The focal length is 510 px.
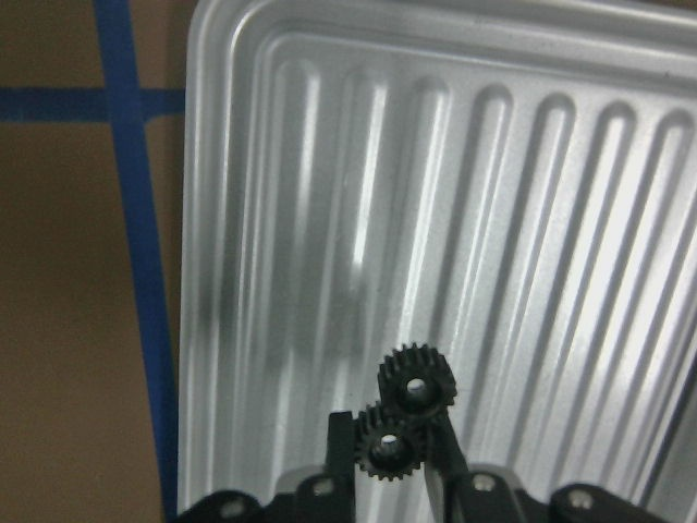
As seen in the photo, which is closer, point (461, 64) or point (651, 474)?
point (461, 64)

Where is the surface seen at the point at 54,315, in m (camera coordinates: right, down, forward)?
(-0.099, 0.018, 0.169)

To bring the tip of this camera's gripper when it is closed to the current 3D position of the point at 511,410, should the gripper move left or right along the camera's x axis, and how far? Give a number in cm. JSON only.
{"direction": "right", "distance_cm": 4.8}

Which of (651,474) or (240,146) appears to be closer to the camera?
(240,146)

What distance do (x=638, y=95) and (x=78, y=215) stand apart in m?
0.179

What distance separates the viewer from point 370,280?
0.171m

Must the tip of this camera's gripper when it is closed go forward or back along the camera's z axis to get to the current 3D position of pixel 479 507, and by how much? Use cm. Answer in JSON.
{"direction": "back", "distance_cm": 5.8}

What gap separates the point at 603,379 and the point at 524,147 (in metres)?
0.093

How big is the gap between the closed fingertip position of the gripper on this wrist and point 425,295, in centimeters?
5.0

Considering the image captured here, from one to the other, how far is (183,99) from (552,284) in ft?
0.440

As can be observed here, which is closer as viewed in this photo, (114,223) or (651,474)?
(114,223)

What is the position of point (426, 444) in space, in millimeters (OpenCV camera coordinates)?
(20, 49, 136)

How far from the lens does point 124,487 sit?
0.631 feet

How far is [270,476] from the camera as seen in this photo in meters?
0.194

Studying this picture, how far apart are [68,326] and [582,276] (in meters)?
0.176

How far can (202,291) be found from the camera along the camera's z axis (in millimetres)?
167

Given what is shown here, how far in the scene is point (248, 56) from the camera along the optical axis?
0.146m

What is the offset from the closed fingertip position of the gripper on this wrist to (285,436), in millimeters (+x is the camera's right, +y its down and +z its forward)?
(-36, 7, 28)

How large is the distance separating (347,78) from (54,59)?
0.085m

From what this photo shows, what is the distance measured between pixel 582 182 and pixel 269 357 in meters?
0.120

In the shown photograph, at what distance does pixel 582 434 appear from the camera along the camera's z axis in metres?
0.195

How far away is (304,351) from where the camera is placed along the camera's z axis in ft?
0.583

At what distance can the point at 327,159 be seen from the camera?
6.19 inches

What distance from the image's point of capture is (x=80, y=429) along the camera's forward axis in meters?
0.183

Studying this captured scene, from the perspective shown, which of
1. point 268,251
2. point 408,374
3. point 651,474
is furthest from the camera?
point 651,474

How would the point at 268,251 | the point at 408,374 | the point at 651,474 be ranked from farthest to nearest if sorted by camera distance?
the point at 651,474
the point at 268,251
the point at 408,374

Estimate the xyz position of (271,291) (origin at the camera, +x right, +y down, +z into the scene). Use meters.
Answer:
(-0.026, 0.010, 0.170)
